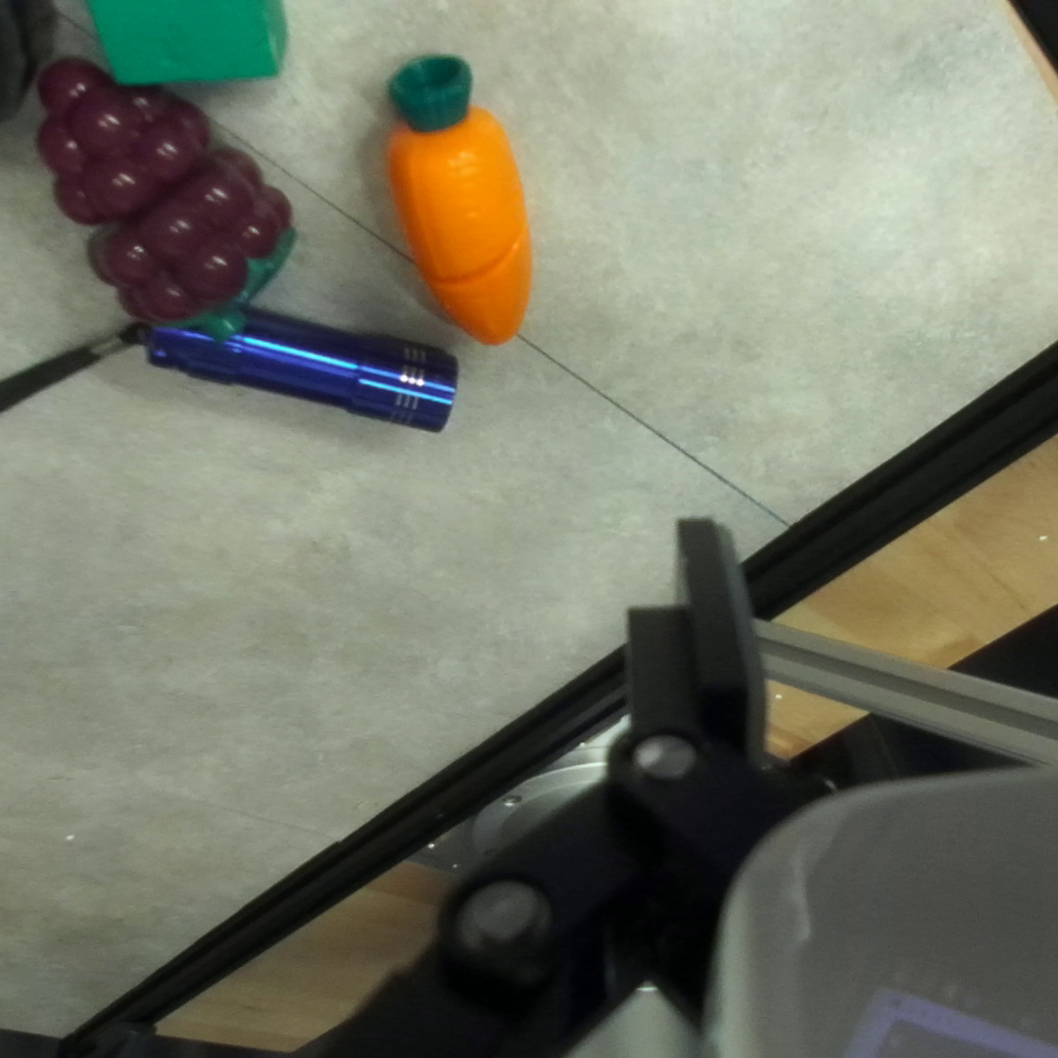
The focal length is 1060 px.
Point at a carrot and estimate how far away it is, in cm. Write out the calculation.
Position in the image: (456, 189)
Opposite edges: (420, 59), (500, 341)
Size in pixels = √((500 − 420)² + (341 − 59)²) = 293 px
True size ≈ 7.8 cm
Depth = focal length × true size / size in pixels = 1060 × 7.8 / 293 = 28.2 cm
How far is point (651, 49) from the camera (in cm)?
27.7
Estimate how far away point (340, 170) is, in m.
0.289
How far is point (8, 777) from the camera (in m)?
0.472
